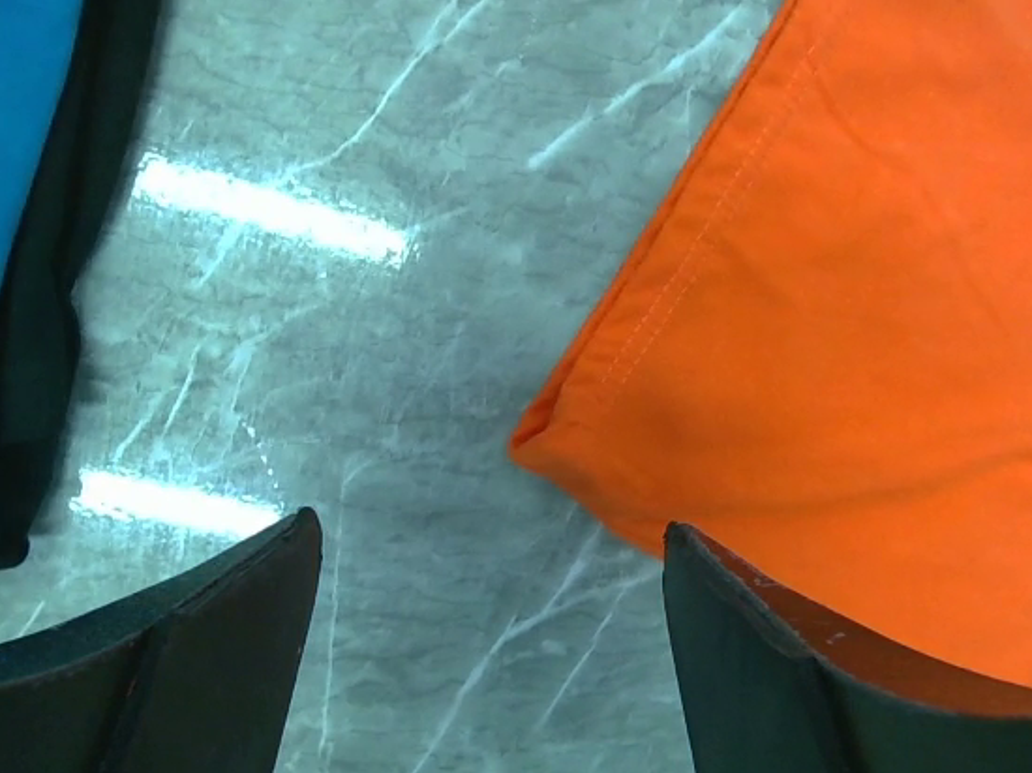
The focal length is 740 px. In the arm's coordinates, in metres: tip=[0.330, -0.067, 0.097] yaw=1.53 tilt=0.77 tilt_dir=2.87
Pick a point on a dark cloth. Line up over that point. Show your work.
Dark cloth: at (10, 443)
Going straight down, the gripper lands at: (443, 467)
Gap right in the picture: about -0.117 m
Gap up in the picture: about 0.011 m
Picture right, in the arm's axes = (cos(yaw), sin(yaw)) = (cos(1.53), sin(1.53)) = (0.041, 0.999)
Picture up, in the arm's axes = (-sin(yaw), cos(yaw)) = (-0.999, 0.041)
Move = gap right * picture right + gap up * picture up = -0.117 * (0.041, 0.999) + 0.011 * (-0.999, 0.041) = (-0.016, -0.116) m
New position = tip + move = (0.330, -0.067) + (-0.016, -0.116) = (0.314, -0.183) m
Length of the move = sqrt((-0.016)^2 + (-0.116)^2) = 0.117 m
Lined up before the move (within 0.02 m)? 0.117 >= 0.02, so no
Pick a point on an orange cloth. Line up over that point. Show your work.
Orange cloth: at (845, 366)
Going straight down, the gripper lands at: (443, 467)
Gap right in the picture: about 0.136 m
Gap up in the picture: about 0.033 m
Picture right, in the arm's axes = (cos(yaw), sin(yaw)) = (cos(1.53), sin(1.53)) = (0.041, 0.999)
Picture up, in the arm's axes = (-sin(yaw), cos(yaw)) = (-0.999, 0.041)
Move = gap right * picture right + gap up * picture up = 0.136 * (0.041, 0.999) + 0.033 * (-0.999, 0.041) = (-0.027, 0.137) m
New position = tip + move = (0.330, -0.067) + (-0.027, 0.137) = (0.303, 0.070) m
Length of the move = sqrt((-0.027)^2 + 0.137^2) = 0.140 m
Lined up before the move (within 0.02 m)? 0.140 >= 0.02, so no
